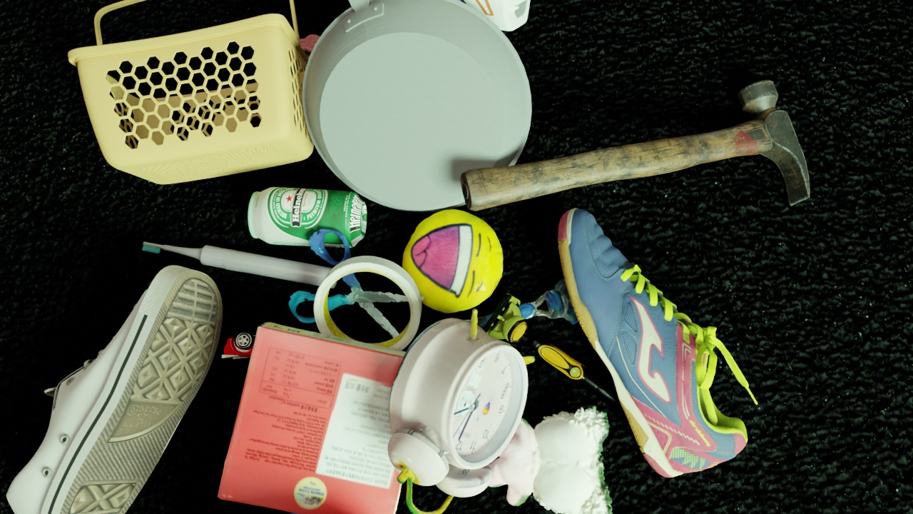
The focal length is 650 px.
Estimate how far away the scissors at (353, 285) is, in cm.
58.8
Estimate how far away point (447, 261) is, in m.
0.579
